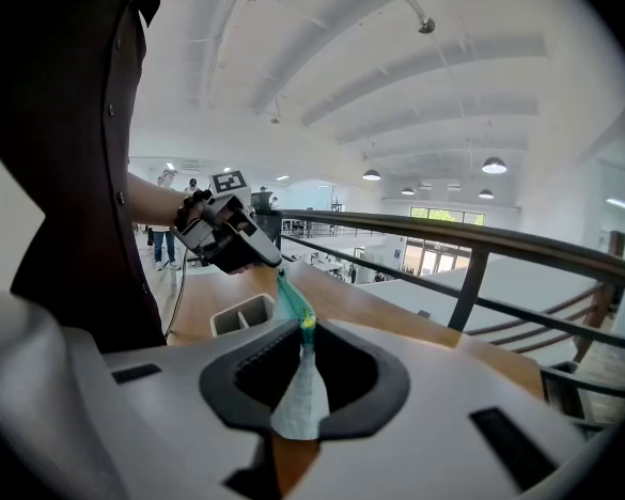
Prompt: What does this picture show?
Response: A gripper holds a piece of light green, fabric-like material over a wooden table beside a railing, while a person in dark clothing with a device on their hand stands at the left in a large white hall.

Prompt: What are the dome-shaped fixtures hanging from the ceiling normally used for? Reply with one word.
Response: Lighting

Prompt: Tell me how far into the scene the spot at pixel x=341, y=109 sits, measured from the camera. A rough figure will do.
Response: Around 3.1 m.

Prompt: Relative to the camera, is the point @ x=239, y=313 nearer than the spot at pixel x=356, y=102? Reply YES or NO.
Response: YES.

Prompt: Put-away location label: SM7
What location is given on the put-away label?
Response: SM7

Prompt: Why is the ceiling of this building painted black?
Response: It isn't black; it's white.

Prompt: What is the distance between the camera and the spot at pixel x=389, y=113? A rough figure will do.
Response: Around 3.0 m.

